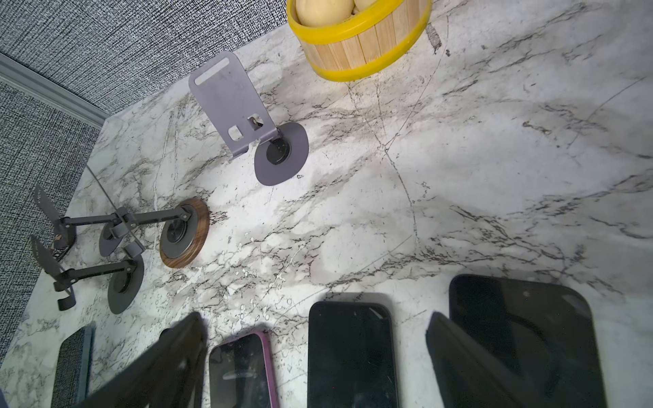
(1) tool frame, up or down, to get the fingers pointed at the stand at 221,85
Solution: up
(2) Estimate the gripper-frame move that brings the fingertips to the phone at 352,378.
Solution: 26 mm right, 108 mm down and 37 mm forward
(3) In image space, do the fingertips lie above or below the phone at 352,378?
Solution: above
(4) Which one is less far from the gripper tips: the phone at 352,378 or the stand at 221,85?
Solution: the phone
